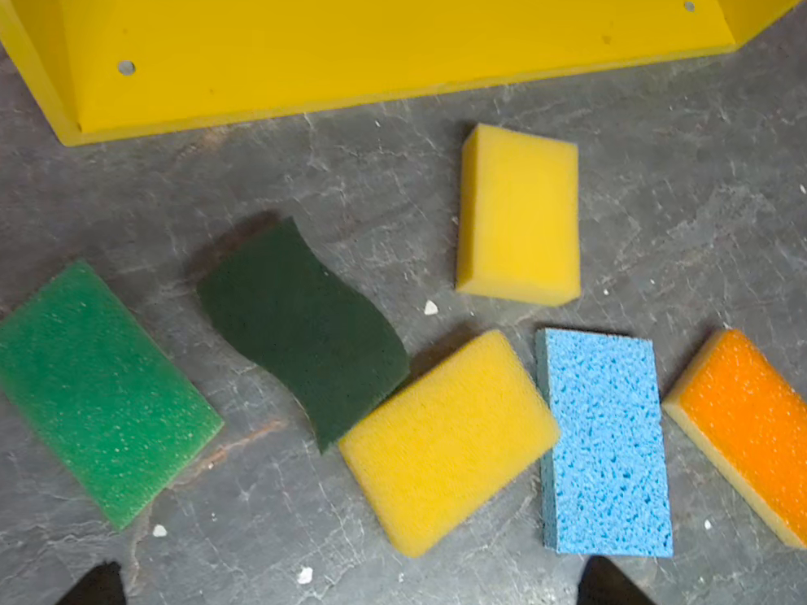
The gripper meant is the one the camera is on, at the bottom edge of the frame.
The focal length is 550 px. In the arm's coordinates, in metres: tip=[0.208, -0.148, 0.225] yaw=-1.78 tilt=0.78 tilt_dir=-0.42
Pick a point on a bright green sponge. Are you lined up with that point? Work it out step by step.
Bright green sponge: pixel (94, 389)
Spot straight below the gripper: (270, 494)
Error right in the image ≈ -0.091 m
Error up in the image ≈ 0.048 m
Image right, in the arm's axes = (cos(yaw), sin(yaw)) = (cos(-1.78), sin(-1.78)) = (-0.208, -0.978)
Image up, in the arm's axes = (-sin(yaw), cos(yaw)) = (0.978, -0.208)
Move = error right × image right + error up × image up = -0.091 × (-0.208, -0.978) + 0.048 × (0.978, -0.208) = (0.066, 0.079) m
New position = tip + move = (0.208, -0.148) + (0.066, 0.079) = (0.274, -0.069) m
Distance to move = √(0.066² + 0.079²) = 0.103 m
Lined up (within 0.02 m)? 0.103 ≥ 0.02, so no
